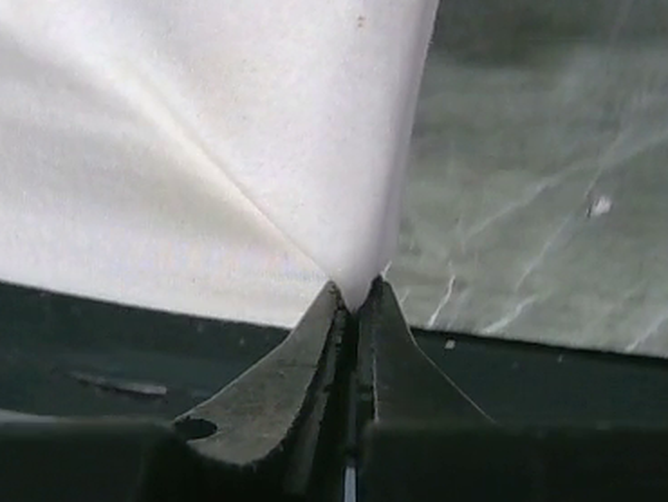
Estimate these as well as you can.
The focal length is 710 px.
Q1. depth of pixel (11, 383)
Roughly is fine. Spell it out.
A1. forty-one centimetres

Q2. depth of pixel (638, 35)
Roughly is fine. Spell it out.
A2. seventeen centimetres

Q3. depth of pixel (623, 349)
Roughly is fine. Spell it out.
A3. twenty-six centimetres

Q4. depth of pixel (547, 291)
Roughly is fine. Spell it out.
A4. twenty-five centimetres

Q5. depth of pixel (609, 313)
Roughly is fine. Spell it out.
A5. twenty-five centimetres

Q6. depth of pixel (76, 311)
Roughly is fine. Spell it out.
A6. thirty-three centimetres

